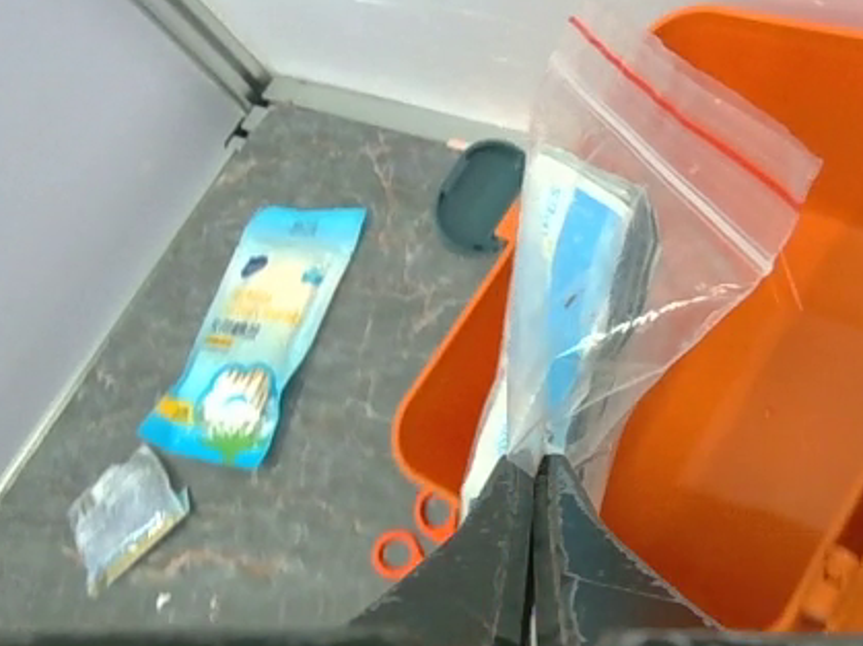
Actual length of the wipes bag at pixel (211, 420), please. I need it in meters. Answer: I'd say 0.173 meters.
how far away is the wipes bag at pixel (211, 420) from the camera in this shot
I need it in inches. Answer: The depth is 20.7 inches.
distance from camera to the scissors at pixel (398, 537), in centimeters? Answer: Estimated at 45.1 centimeters.
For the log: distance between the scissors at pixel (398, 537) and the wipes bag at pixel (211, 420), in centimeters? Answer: Estimated: 15.4 centimeters.
